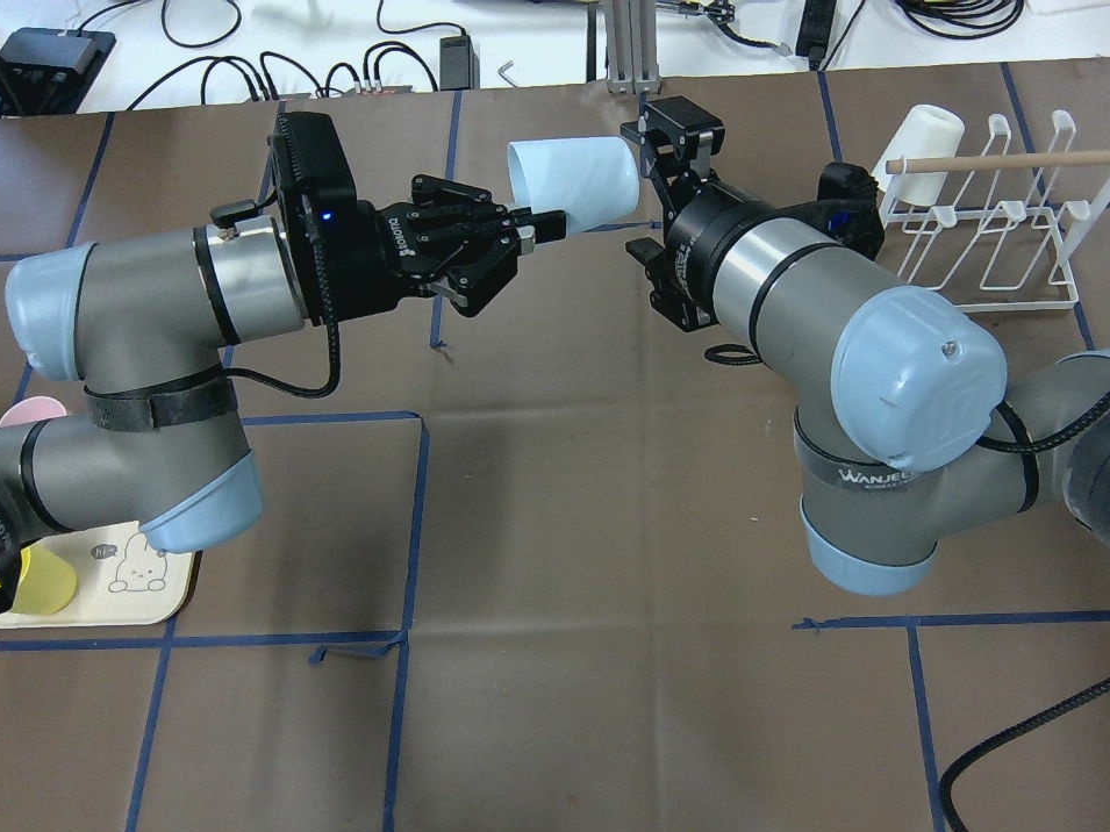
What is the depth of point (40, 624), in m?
0.81
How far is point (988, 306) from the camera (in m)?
0.91
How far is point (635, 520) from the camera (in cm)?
83.2
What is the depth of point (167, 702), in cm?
78.1
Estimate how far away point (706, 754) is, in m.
0.73
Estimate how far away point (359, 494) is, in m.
0.86
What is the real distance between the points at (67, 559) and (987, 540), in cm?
93.5
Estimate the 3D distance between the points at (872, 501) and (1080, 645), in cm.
48.2
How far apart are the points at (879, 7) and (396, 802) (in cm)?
123.1
